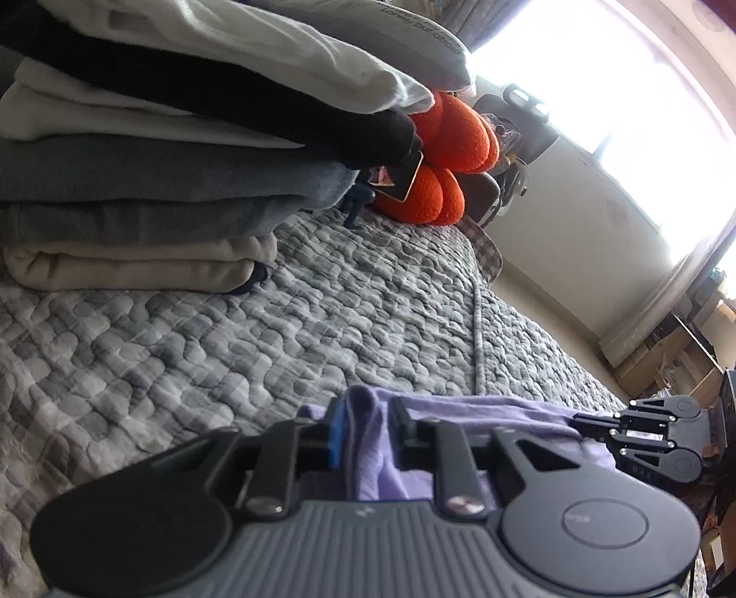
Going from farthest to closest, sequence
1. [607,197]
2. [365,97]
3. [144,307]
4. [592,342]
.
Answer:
[592,342] → [607,197] → [144,307] → [365,97]

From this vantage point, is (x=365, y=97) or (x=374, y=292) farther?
(x=374, y=292)

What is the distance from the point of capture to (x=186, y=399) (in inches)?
6.28

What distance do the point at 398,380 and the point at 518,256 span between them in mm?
2261

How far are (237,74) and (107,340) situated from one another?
0.502 ft

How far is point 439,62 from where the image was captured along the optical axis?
0.360m

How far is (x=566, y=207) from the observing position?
76.06 inches

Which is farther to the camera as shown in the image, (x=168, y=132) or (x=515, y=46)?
(x=515, y=46)

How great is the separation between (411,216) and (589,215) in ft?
6.921

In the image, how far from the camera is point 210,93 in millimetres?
104

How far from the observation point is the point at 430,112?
0.427 meters

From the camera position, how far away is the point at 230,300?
9.18 inches

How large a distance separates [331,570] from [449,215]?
58.2 cm

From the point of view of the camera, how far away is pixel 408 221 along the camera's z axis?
514 mm

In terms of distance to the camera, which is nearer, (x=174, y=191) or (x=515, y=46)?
(x=174, y=191)

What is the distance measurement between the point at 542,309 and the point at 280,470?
8.059 ft

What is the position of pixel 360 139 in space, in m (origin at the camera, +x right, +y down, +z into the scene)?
(-0.002, -0.090, 0.151)

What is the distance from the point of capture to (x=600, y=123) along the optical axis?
62.84 inches

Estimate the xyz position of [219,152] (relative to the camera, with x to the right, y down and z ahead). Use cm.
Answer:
(-7.3, -8.6, 14.6)

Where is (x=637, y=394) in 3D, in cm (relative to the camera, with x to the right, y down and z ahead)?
(207.3, 53.1, 196.9)

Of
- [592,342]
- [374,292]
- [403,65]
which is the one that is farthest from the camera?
[592,342]

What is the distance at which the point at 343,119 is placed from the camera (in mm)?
135

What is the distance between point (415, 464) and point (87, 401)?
15.4cm
